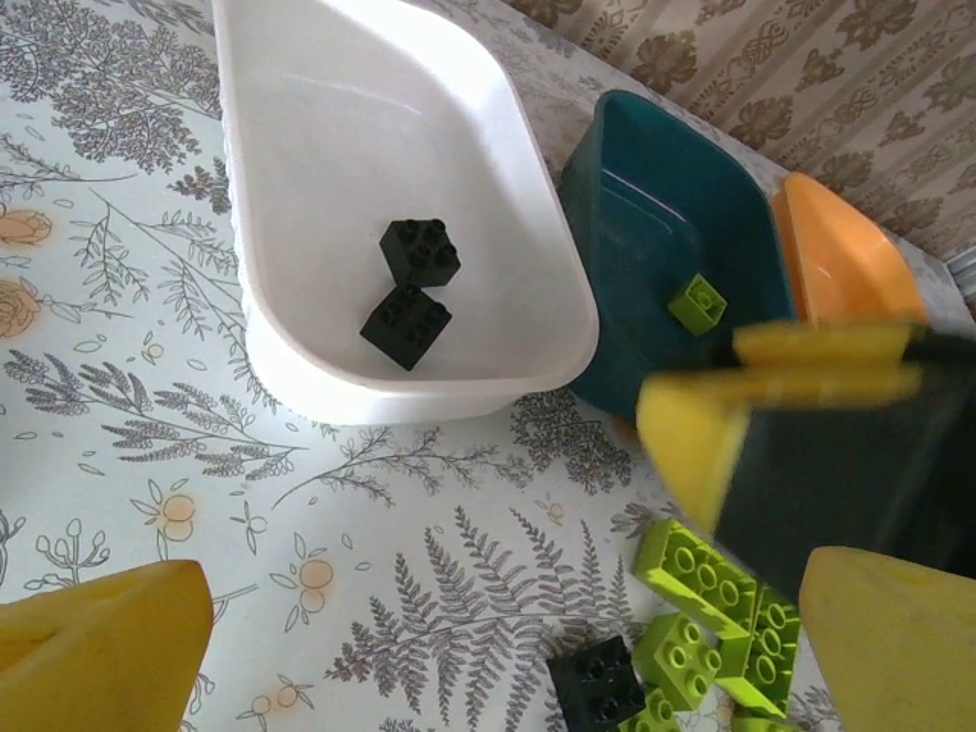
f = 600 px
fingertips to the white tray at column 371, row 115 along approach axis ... 330 mm
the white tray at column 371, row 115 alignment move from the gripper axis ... Left 79 mm, then up 52 mm
